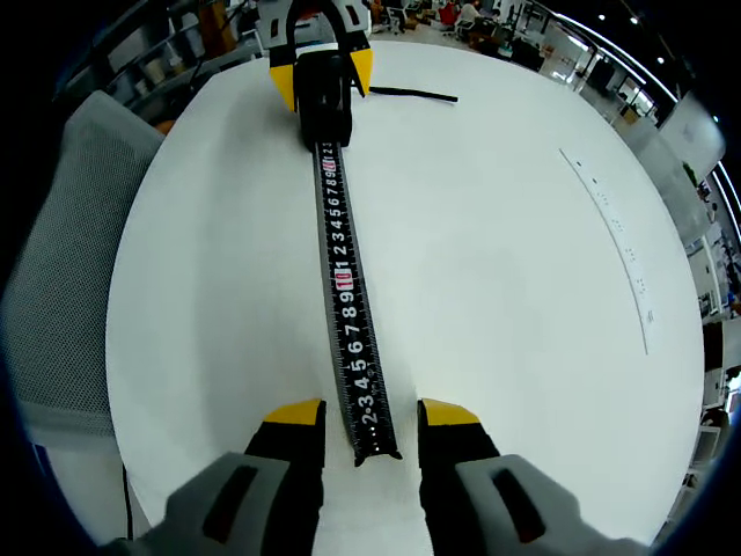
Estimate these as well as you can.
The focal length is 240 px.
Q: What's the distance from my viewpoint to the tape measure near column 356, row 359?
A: 12.7 cm
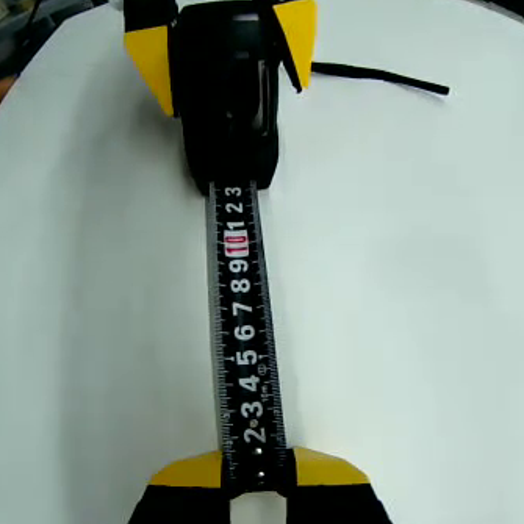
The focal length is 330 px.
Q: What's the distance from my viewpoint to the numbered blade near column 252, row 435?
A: 11.3 cm
